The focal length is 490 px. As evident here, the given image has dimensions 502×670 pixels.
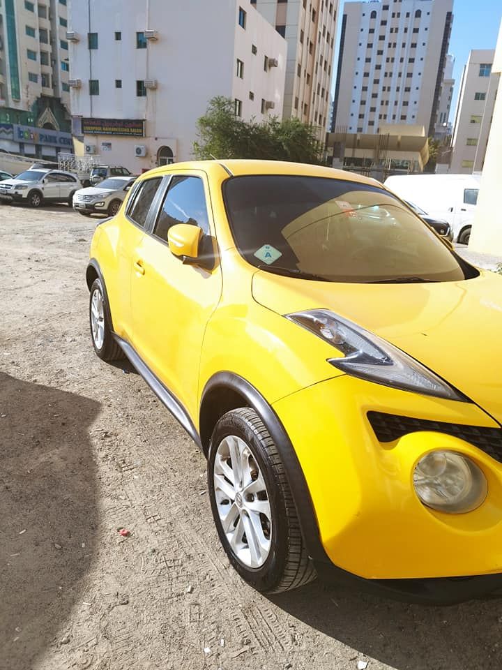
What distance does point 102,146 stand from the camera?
137 feet

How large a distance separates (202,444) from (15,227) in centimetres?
1357

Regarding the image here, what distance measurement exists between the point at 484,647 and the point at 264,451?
1.14 metres

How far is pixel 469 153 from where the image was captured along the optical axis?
2709 inches

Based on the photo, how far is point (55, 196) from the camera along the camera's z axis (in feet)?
70.3

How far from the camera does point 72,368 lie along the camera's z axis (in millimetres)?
4301

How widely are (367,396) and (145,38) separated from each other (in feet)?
148

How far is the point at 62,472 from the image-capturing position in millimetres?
2855

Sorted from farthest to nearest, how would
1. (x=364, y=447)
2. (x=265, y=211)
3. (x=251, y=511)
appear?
1. (x=265, y=211)
2. (x=251, y=511)
3. (x=364, y=447)

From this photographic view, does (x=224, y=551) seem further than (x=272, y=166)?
No

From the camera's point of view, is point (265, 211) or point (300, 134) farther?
point (300, 134)

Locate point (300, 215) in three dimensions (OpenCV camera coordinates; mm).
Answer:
(282, -677, 2801)

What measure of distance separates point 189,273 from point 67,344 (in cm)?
276

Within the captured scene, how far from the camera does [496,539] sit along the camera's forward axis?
150 centimetres

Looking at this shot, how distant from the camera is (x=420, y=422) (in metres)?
1.57

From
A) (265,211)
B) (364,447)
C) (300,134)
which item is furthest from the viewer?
(300,134)

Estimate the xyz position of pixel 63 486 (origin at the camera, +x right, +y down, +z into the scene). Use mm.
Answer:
(-1032, 836, 2727)

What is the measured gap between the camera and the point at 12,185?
20016 mm

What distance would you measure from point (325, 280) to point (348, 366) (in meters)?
0.81

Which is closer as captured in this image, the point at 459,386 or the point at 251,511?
the point at 459,386

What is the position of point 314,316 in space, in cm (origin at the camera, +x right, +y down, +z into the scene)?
(25, -7, 194)

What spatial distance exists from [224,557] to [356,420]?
1.15m

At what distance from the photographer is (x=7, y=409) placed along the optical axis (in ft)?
11.7
